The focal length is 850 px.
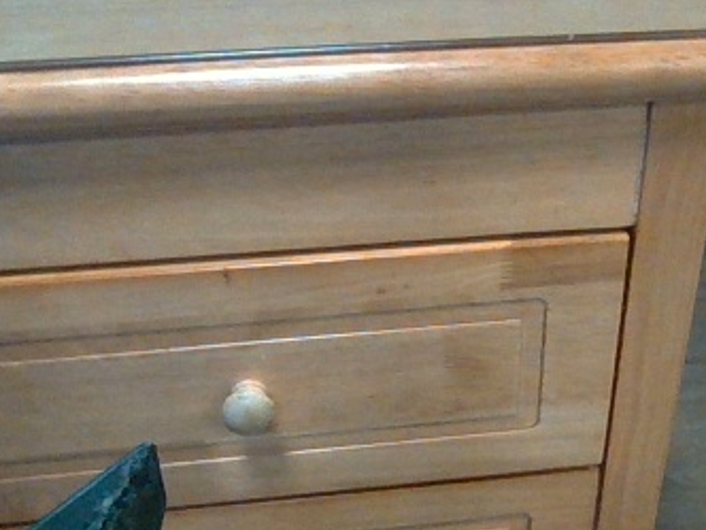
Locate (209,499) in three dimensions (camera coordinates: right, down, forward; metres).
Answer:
(-0.075, 0.124, 0.455)

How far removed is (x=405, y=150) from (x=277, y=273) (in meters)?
0.081

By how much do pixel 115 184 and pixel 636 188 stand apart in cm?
22.8

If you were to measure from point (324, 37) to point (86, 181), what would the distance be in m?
0.115

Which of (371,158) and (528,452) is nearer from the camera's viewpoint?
(371,158)

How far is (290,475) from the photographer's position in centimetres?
45.0

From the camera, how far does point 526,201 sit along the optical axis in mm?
376

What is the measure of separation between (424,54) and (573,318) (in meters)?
0.154

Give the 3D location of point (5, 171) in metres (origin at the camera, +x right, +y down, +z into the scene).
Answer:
(-0.140, -0.038, 0.356)

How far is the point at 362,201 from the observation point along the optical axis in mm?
371

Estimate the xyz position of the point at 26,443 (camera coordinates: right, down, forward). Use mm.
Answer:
(-160, 88, 429)

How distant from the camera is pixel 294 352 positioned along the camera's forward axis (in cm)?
40.8

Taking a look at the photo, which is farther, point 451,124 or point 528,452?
point 528,452

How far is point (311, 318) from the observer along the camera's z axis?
399 millimetres

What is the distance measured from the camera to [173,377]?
412 millimetres

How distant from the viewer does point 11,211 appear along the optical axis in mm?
366

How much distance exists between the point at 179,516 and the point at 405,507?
0.402 feet

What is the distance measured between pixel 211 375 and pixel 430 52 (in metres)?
0.185

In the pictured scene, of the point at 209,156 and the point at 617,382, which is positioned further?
the point at 617,382

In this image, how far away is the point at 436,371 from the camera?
0.420 m

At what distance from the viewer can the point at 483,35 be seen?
34.8cm
